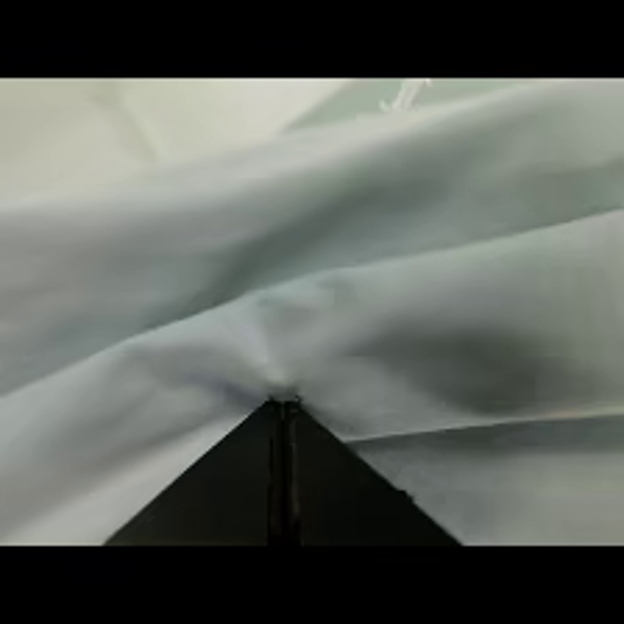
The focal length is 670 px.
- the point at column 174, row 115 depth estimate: 9 in
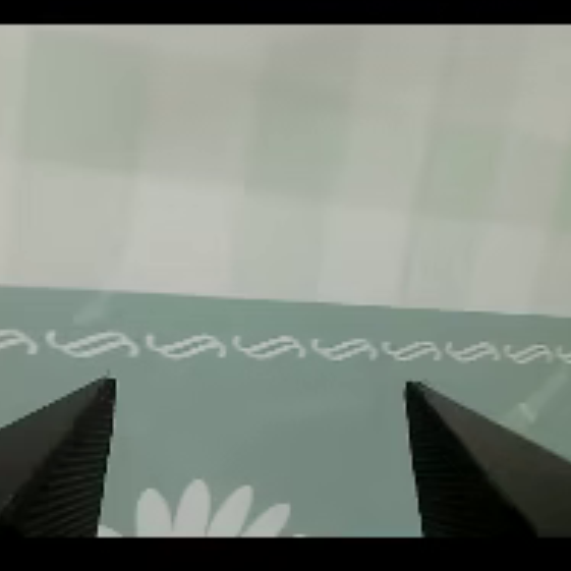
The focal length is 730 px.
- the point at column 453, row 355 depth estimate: 13 in
